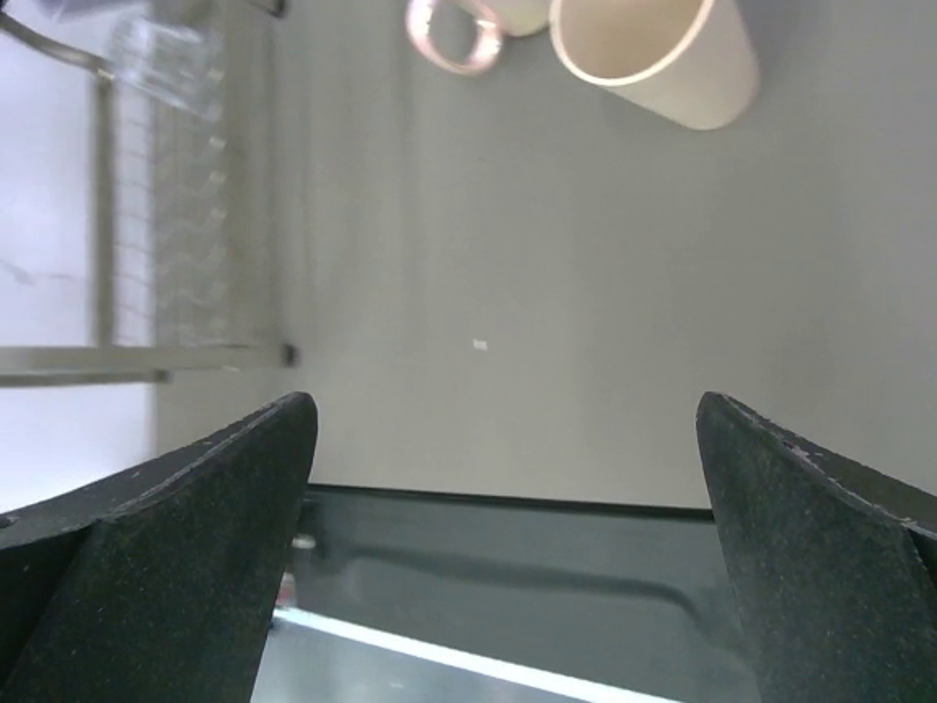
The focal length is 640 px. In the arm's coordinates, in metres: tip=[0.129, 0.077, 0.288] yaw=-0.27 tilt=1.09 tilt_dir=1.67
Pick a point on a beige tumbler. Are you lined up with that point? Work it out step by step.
Beige tumbler: pixel (646, 22)
Going straight down, the gripper lands at: (783, 390)
Offset right in the image ≈ -0.054 m
Offset up in the image ≈ 0.217 m
Image right, in the arm's axes = (cos(yaw), sin(yaw)) = (cos(-0.27), sin(-0.27)) = (0.964, -0.267)
Image up, in the arm's axes = (-sin(yaw), cos(yaw)) = (0.267, 0.964)
Move = offset right * image right + offset up * image up = -0.054 * (0.964, -0.267) + 0.217 * (0.267, 0.964) = (0.006, 0.224) m
Goal = tip + move = (0.129, 0.077) + (0.006, 0.224) = (0.135, 0.301) m
Distance to move = sqrt(0.006^2 + 0.224^2) = 0.224 m
Lined up (within 0.02 m)? 0.224 >= 0.02, so no
